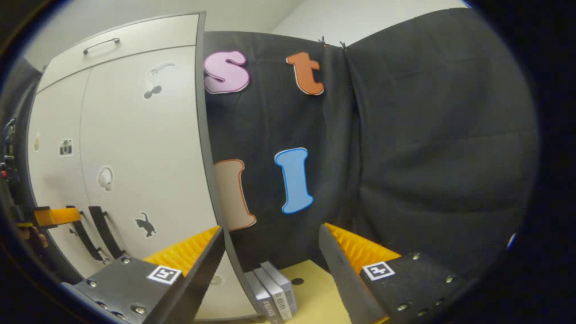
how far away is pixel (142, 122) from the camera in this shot around 21.7 centimetres
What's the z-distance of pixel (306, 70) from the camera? around 72.8 centimetres
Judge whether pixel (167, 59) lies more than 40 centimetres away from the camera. no
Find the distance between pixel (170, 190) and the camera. around 24.3 centimetres
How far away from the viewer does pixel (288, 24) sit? around 165.8 centimetres
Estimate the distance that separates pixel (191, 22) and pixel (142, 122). around 28.8 centimetres
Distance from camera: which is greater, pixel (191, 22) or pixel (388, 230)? pixel (388, 230)
